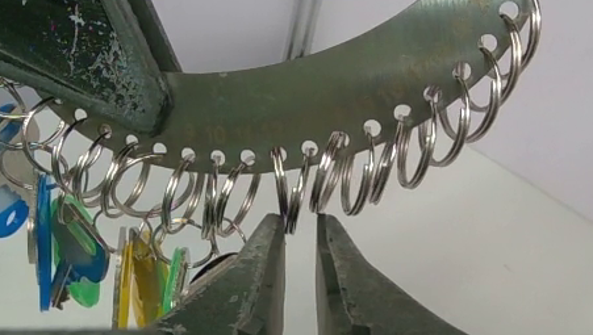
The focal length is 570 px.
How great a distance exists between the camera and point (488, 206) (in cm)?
64.3

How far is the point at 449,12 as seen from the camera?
0.392 ft

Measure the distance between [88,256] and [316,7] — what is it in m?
0.783

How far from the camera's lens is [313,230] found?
1.824ft

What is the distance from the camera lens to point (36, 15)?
0.446 feet

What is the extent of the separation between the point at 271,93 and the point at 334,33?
0.764 meters

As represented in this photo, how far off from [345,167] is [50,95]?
0.079m

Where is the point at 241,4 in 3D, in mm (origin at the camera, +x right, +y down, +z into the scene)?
(-81, -240, 831)

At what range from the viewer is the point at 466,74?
119mm

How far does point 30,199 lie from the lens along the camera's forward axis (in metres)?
0.165

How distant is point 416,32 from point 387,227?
0.473 metres

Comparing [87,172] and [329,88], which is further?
[87,172]

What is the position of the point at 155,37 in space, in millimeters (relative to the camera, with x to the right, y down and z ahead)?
(-36, -33, 145)

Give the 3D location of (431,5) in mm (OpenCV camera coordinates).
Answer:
(29, -35, 121)

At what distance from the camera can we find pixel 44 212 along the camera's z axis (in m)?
0.159

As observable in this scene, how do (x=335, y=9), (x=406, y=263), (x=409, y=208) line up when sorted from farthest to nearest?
(x=335, y=9) → (x=409, y=208) → (x=406, y=263)

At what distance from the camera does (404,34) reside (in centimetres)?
12.3

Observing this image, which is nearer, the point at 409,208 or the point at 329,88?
the point at 329,88

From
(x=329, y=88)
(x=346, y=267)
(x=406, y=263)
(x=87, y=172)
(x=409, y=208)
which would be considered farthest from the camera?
(x=409, y=208)

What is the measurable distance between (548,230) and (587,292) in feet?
0.295

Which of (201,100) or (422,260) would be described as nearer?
(201,100)

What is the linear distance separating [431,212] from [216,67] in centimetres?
41.7

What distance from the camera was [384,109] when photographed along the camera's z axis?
12.7 cm
